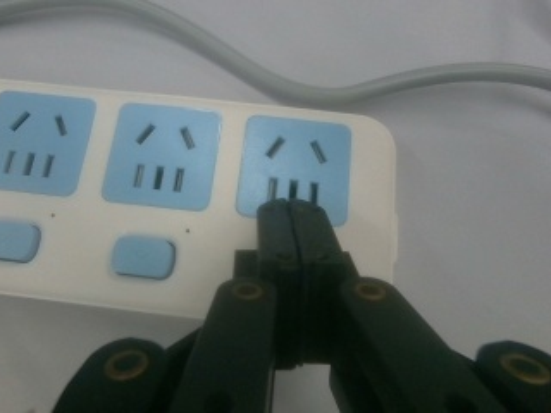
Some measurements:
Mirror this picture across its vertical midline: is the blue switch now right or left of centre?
right
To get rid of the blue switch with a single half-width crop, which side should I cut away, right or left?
left
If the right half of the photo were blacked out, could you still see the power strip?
yes
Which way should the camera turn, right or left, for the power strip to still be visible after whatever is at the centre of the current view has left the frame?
left
